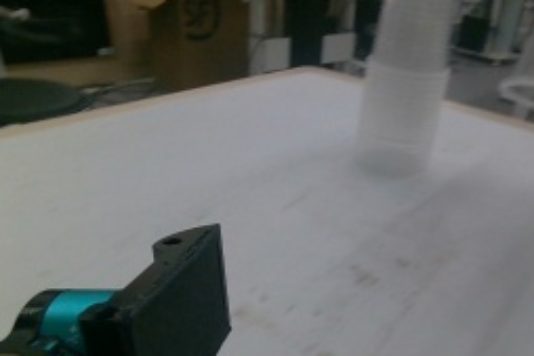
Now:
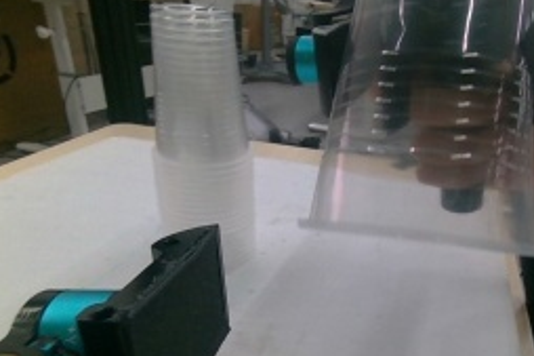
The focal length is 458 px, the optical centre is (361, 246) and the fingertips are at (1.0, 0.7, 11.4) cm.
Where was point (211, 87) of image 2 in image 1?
[426, 5]
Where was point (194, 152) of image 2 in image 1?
[402, 62]
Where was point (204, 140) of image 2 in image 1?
[413, 52]
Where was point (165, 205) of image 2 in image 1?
[365, 111]
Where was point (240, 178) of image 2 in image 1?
[435, 92]
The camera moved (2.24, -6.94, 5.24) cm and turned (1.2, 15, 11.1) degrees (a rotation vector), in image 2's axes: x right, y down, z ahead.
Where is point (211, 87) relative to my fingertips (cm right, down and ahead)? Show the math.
In image 1: (426, 5)
Lens distortion: small
Corrected for the turn = (426, 5) rotated by (-1.2, -15, -11.1) degrees = (259, 18)
Disparity in y = 18 - 87 = -69 px
Pixels from centre = 18 - 246 = -228 px
Depth = (focal length × move down - pixels from centre × move ahead) / disparity = (458 × (-6.94) - (-228) × 5.24) / (-69) = (-3178.52 - (-1194.72)) / (-69) = -1983.8 / (-69) = 28.8 cm
Right of the camera = (x - centre x) × depth / focal length = (211 - 361) × 28.8 / 458 = -9.4 cm
Down from the camera = (y - centre y) × depth / focal length = (87 - 246) × 28.8 / 458 = -10.0 cm
From the fingertips = (right, down, depth) - fingertips = (-9.4, -10.0, 28.8) - (1.0, 0.7, 11.4) = (-10.4, -10.7, 17.4) cm
Between the fingers? no
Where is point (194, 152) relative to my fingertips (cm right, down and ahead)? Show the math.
In image 1: (402, 62)
Lens distortion: small
Corrected for the turn = (402, 62) rotated by (-1.2, -15, -11.1) degrees = (246, 77)
Disparity in y = 77 - 152 = -75 px
Pixels from centre = 77 - 246 = -169 px
Depth = (focal length × move down - pixels from centre × move ahead) / disparity = (458 × (-6.94) - (-169) × 5.24) / (-75) = (-3178.52 - (-885.56)) / (-75) = -2292.96 / (-75) = 30.6 cm
Right of the camera = (x - centre x) × depth / focal length = (194 - 361) × 30.6 / 458 = -11.2 cm
Down from the camera = (y - centre y) × depth / focal length = (152 - 246) × 30.6 / 458 = -6.3 cm
From the fingertips = (right, down, depth) - fingertips = (-11.2, -6.3, 30.6) - (1.0, 0.7, 11.4) = (-12.2, -7.0, 19.2) cm
Between the fingers? no
